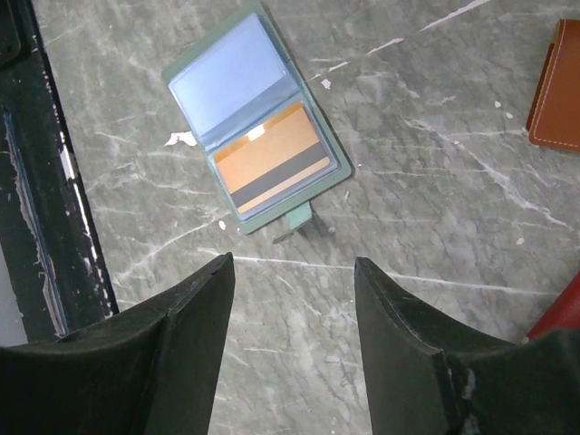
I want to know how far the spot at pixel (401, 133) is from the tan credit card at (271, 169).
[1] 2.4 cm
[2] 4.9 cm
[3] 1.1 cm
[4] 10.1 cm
[4]
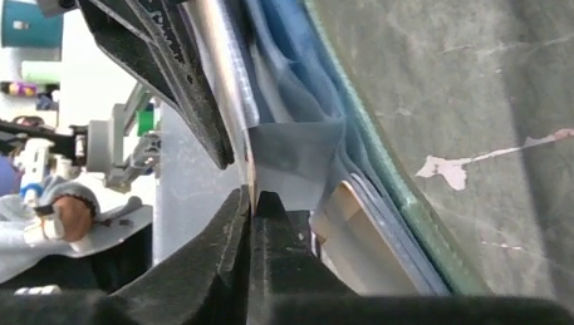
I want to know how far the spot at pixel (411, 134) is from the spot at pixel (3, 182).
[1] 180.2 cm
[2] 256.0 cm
[2]
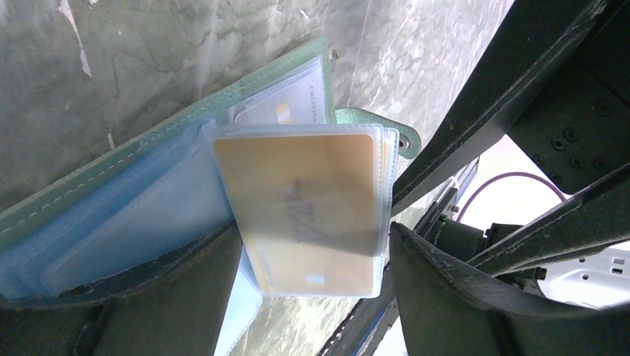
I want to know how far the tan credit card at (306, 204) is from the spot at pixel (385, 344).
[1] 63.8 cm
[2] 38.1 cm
[2]
